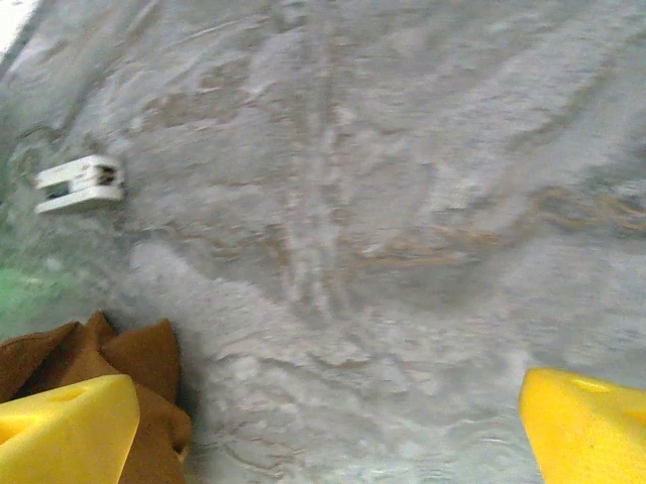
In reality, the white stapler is 0.044 m wide.
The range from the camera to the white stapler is 0.324 m.
